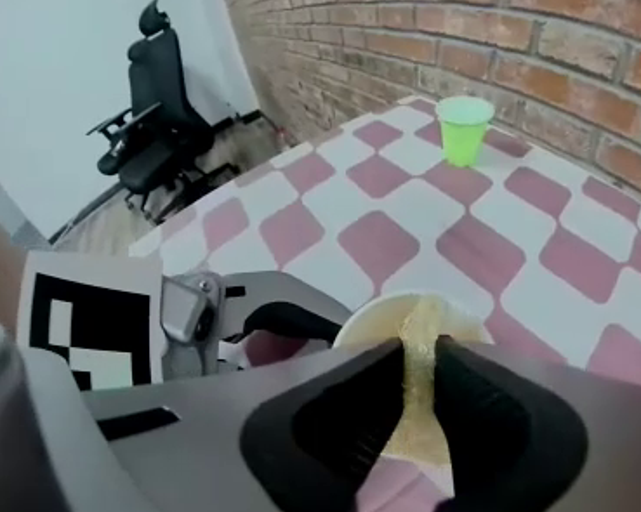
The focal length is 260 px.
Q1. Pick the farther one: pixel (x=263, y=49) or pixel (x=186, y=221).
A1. Pixel (x=263, y=49).

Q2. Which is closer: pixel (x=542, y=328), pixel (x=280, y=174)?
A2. Pixel (x=542, y=328).

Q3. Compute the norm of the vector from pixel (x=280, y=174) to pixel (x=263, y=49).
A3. 144.0 cm.

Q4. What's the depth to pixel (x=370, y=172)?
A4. 35.7 cm.

